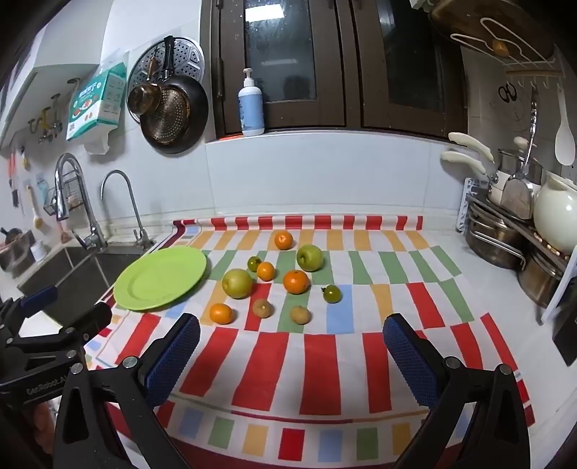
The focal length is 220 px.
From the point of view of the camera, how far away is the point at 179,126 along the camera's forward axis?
17.67 inches

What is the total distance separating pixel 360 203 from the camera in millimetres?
555

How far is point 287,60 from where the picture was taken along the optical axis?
1.459 feet

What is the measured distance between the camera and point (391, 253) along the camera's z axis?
1.491 ft

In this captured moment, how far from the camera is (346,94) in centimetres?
47.4

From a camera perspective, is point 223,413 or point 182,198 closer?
point 223,413

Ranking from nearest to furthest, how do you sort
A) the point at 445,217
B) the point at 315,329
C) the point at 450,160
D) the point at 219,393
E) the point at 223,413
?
the point at 223,413 < the point at 219,393 < the point at 315,329 < the point at 450,160 < the point at 445,217

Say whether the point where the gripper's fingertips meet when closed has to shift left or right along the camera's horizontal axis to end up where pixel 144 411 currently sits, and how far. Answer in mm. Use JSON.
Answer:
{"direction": "left", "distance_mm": 43}

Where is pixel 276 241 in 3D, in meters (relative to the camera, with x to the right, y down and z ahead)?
(-0.033, -0.015, 0.487)

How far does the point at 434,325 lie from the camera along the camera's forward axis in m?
0.268

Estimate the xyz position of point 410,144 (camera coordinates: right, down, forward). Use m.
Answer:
(0.300, -0.262, 0.458)

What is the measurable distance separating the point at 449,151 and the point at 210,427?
2.329ft

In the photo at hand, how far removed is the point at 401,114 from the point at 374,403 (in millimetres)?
645

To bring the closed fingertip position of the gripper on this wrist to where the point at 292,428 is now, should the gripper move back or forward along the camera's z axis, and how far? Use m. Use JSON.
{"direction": "forward", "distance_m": 0.043}

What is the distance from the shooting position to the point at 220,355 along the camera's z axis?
0.852 feet

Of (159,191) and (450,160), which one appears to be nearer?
(450,160)

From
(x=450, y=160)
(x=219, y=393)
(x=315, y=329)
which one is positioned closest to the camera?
(x=219, y=393)

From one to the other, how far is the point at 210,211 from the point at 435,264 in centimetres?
59.7

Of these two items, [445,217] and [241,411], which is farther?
[445,217]

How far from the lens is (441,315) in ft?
0.922

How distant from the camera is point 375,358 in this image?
0.241 meters

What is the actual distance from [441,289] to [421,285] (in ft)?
0.138

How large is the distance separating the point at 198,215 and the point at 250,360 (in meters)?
0.487

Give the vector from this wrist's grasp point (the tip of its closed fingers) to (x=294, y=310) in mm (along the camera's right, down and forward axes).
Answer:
(4, 51, 176)

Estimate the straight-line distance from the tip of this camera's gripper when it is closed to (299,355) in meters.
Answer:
0.163

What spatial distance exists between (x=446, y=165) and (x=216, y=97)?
2.184 feet

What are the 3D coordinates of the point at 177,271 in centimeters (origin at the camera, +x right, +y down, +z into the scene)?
(-24.2, 4.9, 42.9)
